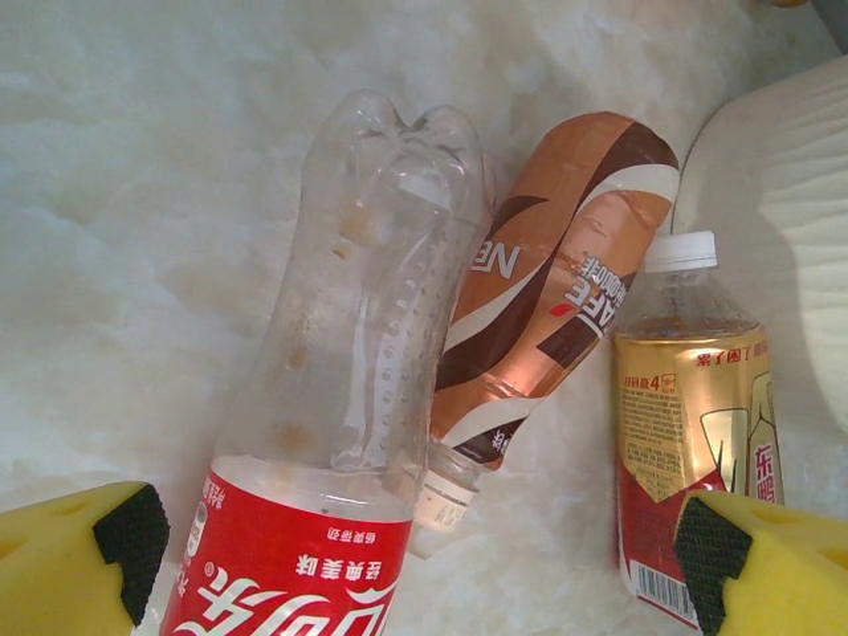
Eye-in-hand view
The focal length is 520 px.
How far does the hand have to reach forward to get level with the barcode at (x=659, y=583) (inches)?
3.8in
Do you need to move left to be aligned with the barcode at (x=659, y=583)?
no
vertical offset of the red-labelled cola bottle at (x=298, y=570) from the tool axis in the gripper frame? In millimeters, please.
down 37mm
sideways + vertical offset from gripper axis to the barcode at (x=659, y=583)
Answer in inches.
right 4.5in, then down 5.7in
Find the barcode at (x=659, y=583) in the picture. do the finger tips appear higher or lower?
higher
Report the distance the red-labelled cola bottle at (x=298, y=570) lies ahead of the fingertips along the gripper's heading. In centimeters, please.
1.7cm
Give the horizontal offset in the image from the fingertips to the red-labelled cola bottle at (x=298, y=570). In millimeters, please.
left 29mm
